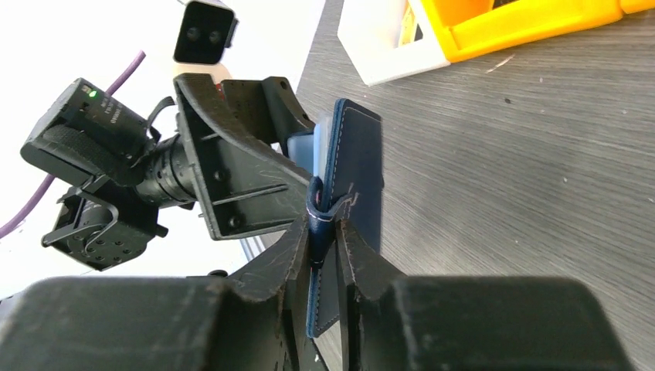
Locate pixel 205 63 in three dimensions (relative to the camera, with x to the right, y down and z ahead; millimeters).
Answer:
(-89, -88, 239)

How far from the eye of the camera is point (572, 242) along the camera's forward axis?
20.9 cm

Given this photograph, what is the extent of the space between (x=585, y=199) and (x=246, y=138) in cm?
21.2

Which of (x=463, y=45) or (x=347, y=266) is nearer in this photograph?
(x=347, y=266)

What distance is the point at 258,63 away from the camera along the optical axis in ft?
2.134

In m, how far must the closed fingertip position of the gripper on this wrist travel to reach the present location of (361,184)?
0.025

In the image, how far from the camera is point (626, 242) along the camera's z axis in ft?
0.614

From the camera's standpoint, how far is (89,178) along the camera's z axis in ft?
0.817

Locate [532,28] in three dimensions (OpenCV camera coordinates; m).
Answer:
(0.136, -0.106, 0.222)

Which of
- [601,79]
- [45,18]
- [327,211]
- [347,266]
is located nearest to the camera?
[347,266]

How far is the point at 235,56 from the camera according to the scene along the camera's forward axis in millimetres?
628

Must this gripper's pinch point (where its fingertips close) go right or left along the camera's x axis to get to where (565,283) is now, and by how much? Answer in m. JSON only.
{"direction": "right", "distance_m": 0.028}

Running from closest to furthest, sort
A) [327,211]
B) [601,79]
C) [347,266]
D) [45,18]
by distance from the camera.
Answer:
[347,266], [327,211], [601,79], [45,18]

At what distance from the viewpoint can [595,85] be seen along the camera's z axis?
0.214m

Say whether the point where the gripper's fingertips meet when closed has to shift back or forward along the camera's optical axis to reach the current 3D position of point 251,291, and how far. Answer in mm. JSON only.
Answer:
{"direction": "back", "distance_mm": 80}

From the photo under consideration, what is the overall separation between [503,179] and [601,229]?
7.2 cm

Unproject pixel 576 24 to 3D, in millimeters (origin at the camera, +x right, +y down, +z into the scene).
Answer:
(151, -99, 202)

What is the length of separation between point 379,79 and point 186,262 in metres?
0.629

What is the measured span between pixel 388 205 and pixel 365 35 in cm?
19.2

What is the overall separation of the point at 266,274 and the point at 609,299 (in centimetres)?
21.0

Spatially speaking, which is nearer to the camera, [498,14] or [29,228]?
[498,14]

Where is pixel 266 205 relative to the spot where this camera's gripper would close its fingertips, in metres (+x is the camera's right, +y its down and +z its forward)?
(-0.034, -0.006, 0.047)

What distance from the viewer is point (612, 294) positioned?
0.188 meters

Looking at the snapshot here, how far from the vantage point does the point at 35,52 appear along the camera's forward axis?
512 mm

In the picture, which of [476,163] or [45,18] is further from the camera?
[45,18]

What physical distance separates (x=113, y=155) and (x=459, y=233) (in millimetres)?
275

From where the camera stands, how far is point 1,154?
1.767ft
